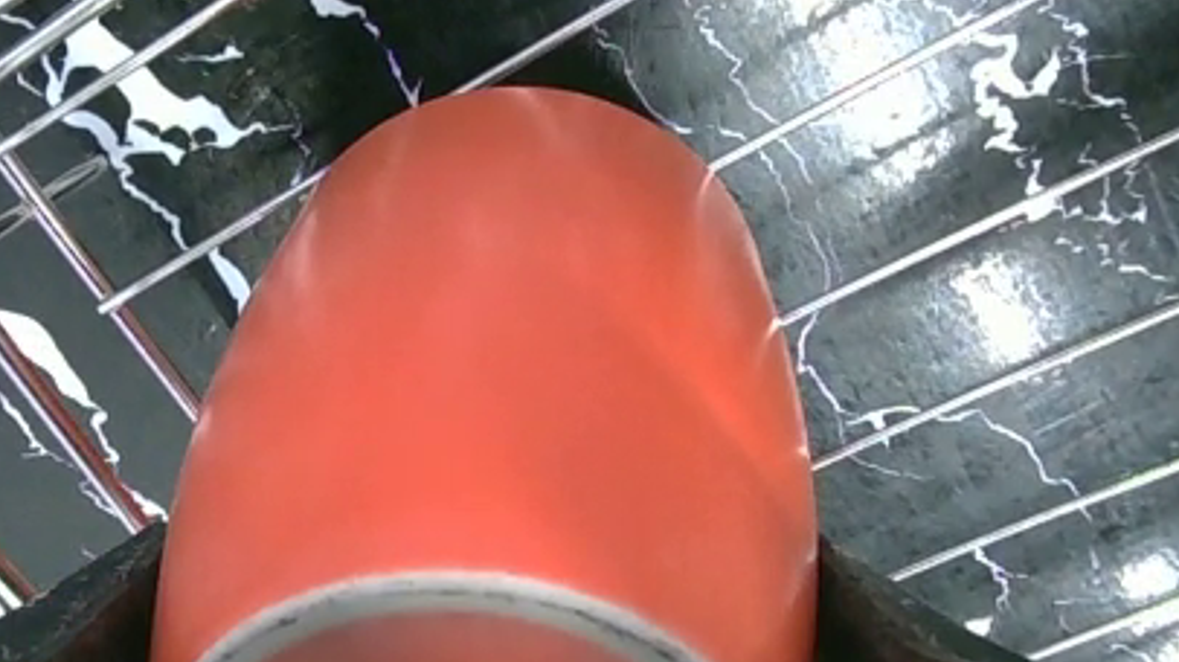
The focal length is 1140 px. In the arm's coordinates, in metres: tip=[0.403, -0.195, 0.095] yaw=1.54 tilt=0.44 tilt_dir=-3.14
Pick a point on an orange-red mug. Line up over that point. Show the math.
Orange-red mug: pixel (489, 593)
Where the gripper would land: (506, 555)
Offset right in the picture ≈ 0.000 m
Offset up in the picture ≈ 0.028 m, ignoring height (the point only appears below the landing spot because of the viewpoint)
Picture right, in the arm's axes = (cos(yaw), sin(yaw)) = (cos(1.54), sin(1.54)) = (0.031, 1.000)
Picture up, in the arm's axes = (-sin(yaw), cos(yaw)) = (-1.000, 0.031)
Move = offset right · picture right + offset up · picture up = 0.000 · (0.031, 1.000) + 0.028 · (-1.000, 0.031) = (-0.028, 0.001) m
Goal = tip + move = (0.403, -0.195) + (-0.028, 0.001) = (0.375, -0.194) m
Distance to move = √((-0.028)² + 0.001²) = 0.028 m
Lined up before moving (within 0.02 m)? 0.028 ≥ 0.02, so no
